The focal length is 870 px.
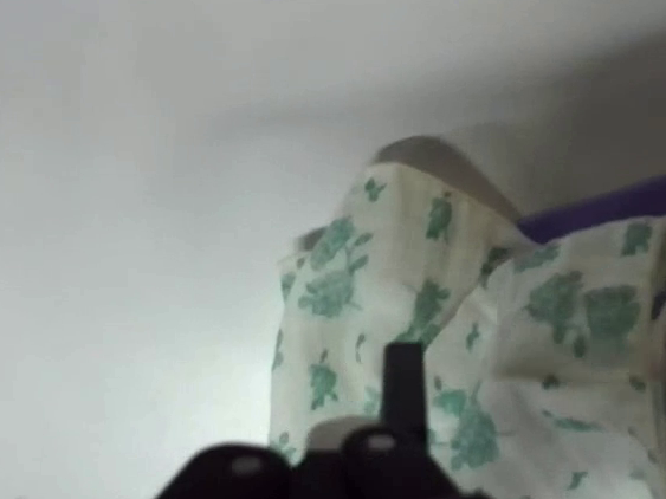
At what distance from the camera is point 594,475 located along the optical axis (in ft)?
0.554

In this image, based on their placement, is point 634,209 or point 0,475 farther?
point 0,475

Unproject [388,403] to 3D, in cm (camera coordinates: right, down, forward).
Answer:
(0.9, 2.5, 13.8)

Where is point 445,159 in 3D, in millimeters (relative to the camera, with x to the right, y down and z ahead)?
(31, -25, 238)

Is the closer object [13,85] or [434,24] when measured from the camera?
[434,24]

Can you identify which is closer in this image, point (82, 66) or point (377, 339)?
point (377, 339)

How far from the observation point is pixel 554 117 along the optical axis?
23.1cm

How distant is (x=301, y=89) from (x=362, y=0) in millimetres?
29

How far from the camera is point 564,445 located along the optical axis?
17.2 cm

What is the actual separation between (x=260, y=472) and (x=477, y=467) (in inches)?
3.21

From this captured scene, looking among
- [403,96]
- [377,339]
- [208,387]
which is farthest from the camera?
[208,387]

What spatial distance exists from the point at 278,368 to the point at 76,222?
0.080 m

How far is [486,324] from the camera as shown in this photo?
0.661 ft

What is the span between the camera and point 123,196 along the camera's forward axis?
0.260m

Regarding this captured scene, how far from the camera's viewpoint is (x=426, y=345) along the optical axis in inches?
8.40

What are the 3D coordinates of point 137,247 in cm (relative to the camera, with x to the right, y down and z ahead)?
(-5.7, 0.0, 26.1)

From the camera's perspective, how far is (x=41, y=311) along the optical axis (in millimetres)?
270

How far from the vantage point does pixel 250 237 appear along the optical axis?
253mm

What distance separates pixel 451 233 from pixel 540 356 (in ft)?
0.168

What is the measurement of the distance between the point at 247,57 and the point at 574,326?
0.402 ft

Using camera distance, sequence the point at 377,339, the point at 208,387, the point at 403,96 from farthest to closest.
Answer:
the point at 208,387 → the point at 403,96 → the point at 377,339

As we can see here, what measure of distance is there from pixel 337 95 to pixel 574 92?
64mm

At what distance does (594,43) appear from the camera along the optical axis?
0.226 m
